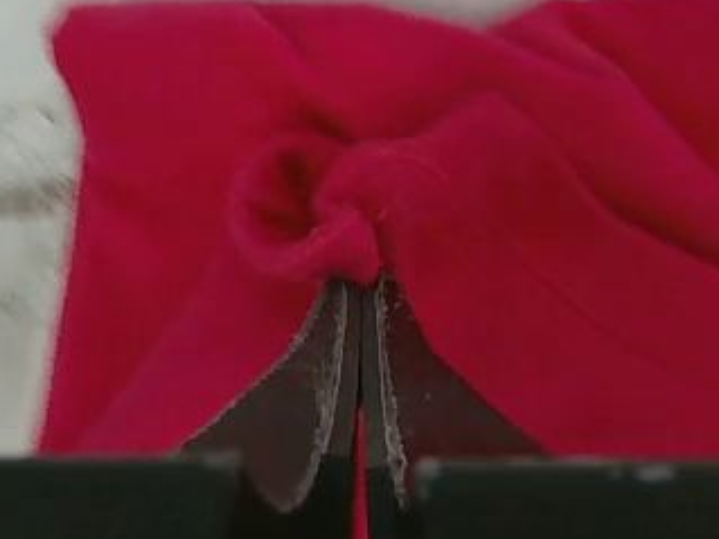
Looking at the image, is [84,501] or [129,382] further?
[129,382]

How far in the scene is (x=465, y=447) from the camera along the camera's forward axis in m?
0.08

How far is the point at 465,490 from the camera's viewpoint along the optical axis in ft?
0.11

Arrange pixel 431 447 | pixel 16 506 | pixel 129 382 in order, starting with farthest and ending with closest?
pixel 129 382 > pixel 431 447 > pixel 16 506

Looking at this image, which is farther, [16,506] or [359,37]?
[359,37]

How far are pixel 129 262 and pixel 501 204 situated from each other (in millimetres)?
80

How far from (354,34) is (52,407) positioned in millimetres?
105

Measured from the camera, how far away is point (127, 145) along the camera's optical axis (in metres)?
0.19

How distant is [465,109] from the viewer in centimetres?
17.3

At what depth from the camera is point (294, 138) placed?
6.97 inches

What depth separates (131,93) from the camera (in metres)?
0.18

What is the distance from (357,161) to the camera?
0.559ft

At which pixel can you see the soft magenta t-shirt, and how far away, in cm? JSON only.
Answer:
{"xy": [672, 152], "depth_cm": 17.2}

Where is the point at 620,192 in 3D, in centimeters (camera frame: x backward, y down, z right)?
(-17.5, -1.5, 5.2)

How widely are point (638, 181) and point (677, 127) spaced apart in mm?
14

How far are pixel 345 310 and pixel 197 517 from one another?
94 mm

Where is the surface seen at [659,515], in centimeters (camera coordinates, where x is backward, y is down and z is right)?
(-3.4, 0.9, 1.1)

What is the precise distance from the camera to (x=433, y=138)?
17.1 cm
